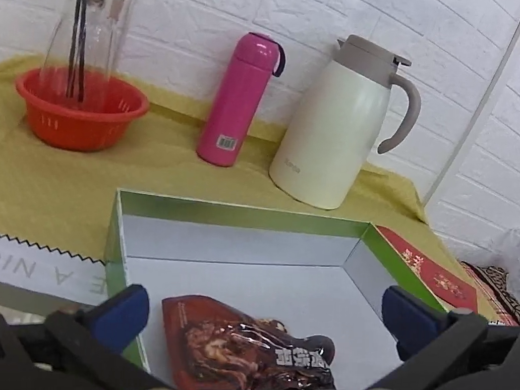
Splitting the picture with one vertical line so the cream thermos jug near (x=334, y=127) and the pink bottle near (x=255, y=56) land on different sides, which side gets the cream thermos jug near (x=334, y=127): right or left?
right
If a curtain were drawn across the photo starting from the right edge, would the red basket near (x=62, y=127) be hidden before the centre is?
no
